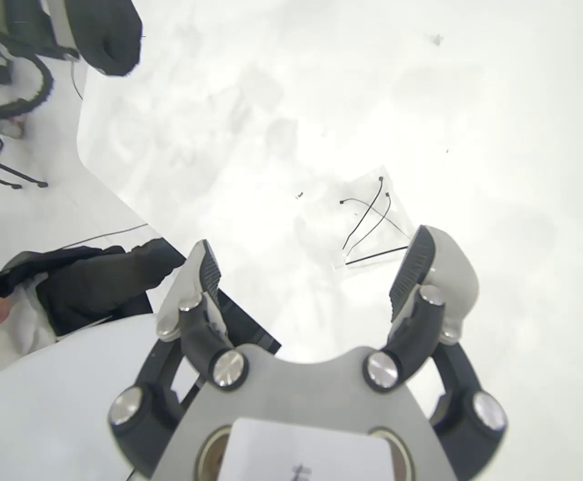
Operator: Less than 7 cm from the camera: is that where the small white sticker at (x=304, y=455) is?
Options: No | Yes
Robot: Yes
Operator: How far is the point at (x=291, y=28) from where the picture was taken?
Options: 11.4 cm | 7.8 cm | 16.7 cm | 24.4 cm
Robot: 24.4 cm
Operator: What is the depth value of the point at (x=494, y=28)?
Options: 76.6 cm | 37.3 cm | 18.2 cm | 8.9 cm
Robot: 18.2 cm
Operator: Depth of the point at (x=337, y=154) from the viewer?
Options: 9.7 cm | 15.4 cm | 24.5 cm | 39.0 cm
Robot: 24.5 cm
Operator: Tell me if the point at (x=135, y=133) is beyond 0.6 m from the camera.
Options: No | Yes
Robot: No
